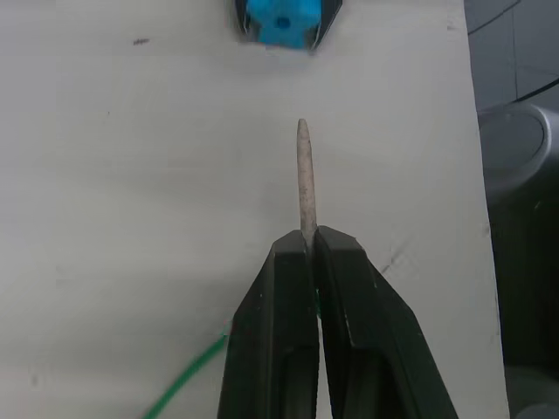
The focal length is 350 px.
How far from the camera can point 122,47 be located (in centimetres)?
16.1

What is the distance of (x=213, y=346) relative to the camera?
0.121 metres

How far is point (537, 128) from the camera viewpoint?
0.277 m

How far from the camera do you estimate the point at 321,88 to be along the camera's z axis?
0.162 meters

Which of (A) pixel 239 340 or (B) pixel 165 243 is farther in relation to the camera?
(B) pixel 165 243

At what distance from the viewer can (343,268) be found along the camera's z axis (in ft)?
0.237

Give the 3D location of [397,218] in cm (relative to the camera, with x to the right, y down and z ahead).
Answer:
(4.9, 0.4, 14.2)

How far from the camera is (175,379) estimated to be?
11.7 cm

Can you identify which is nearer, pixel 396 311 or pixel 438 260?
pixel 396 311

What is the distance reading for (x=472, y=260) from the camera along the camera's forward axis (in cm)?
13.9

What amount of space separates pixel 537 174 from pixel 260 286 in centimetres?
29.3

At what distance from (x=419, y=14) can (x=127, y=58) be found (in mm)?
153

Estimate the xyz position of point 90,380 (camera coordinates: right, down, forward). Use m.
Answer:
(-0.065, 0.059, 0.116)

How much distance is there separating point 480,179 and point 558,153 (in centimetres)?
18.2

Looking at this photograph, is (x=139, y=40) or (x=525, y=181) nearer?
(x=139, y=40)

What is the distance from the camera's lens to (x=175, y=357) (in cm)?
11.9
